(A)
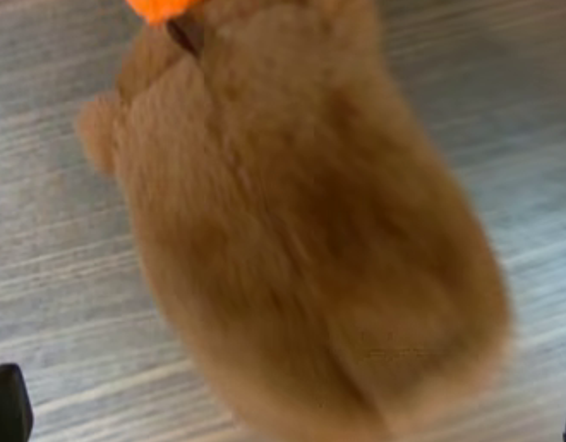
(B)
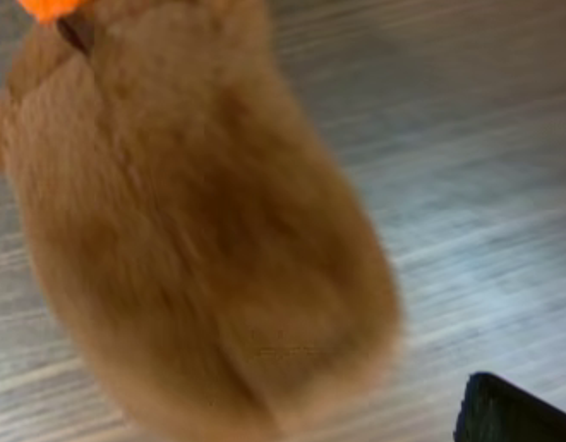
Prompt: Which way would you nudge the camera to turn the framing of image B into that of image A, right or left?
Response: left

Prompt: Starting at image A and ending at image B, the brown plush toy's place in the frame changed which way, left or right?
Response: left

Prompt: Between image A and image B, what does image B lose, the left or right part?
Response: left

